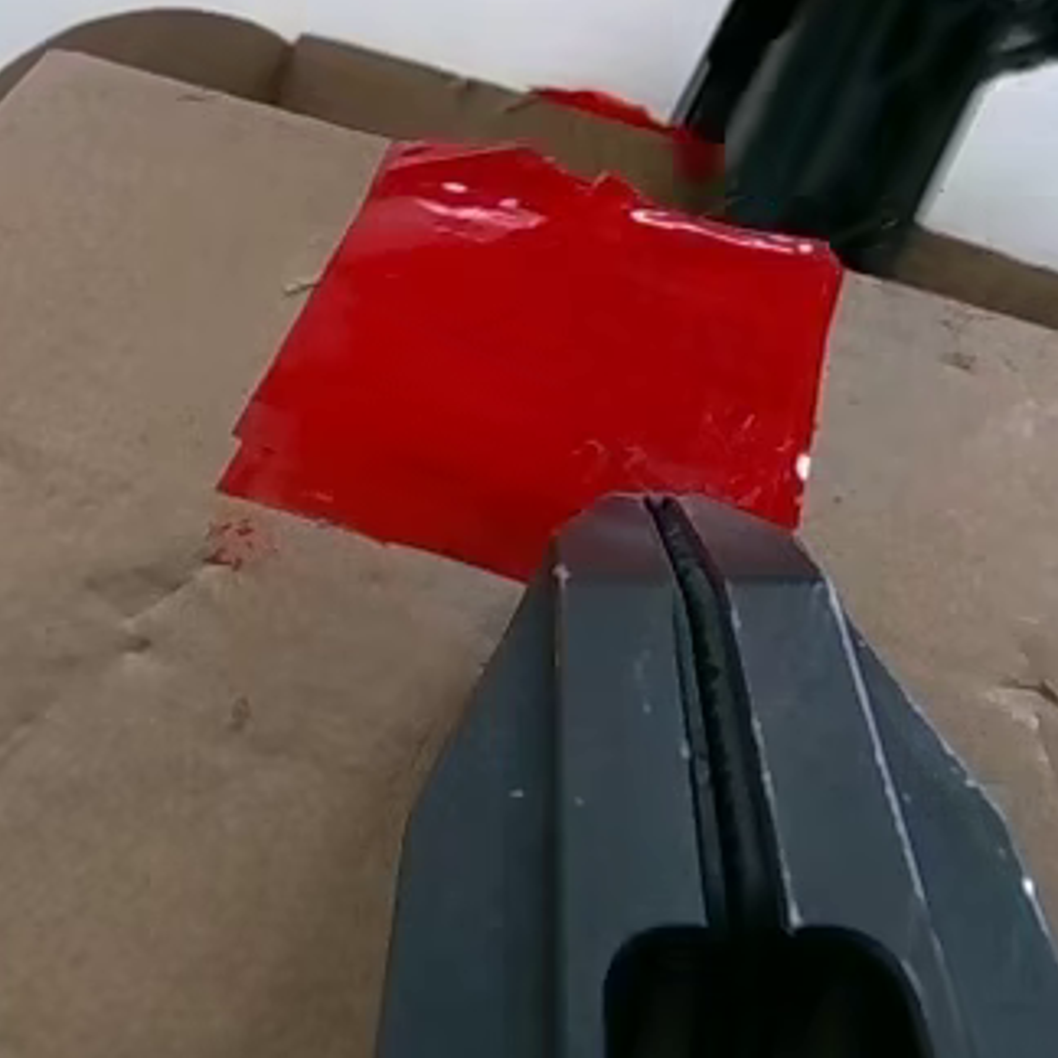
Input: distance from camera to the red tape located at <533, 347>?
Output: I'd estimate 11.9 centimeters.
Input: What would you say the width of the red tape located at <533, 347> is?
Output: Something like 4.8 centimeters.
